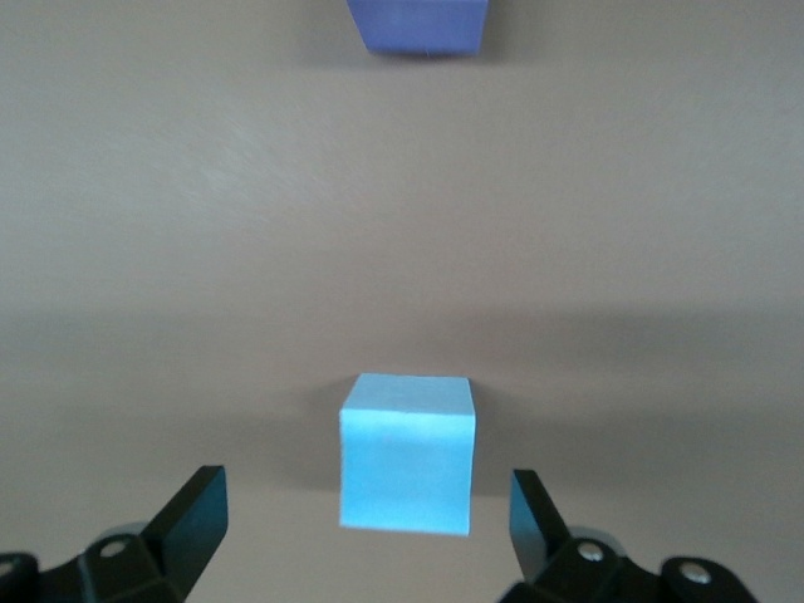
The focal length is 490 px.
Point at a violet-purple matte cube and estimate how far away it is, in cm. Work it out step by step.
Location: (421, 25)
Endpoints: (357, 28), (483, 28)
Apparent size = 483 - 357 = 126 px
True size ≈ 5.7 cm
Distance = focal length · true size / apparent size = 490 · 5.7 / 126 = 22.2 cm
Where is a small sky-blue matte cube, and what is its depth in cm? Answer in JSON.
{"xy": [408, 454], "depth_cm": 21.5}
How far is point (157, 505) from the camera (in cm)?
30.0
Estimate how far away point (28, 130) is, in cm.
27.1
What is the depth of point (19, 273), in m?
0.284
